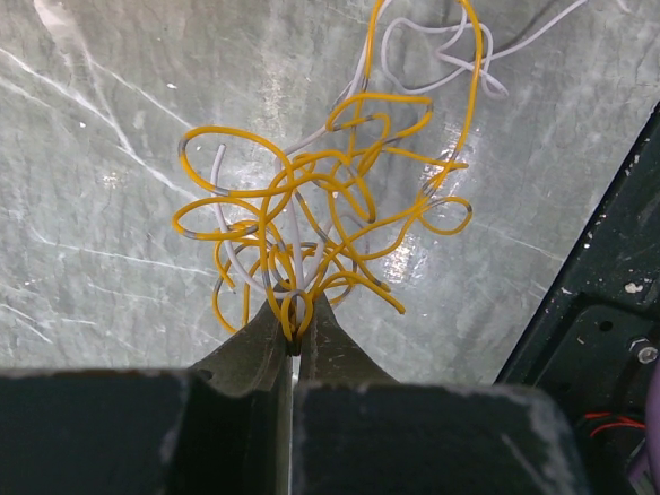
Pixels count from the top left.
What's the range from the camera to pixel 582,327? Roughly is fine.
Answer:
22cm, roughly.
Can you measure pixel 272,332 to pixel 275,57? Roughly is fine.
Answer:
About 14cm.
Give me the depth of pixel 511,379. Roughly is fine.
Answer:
Approximately 24cm.
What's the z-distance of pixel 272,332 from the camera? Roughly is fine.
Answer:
Close to 10cm.
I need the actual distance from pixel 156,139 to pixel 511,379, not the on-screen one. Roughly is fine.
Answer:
~22cm
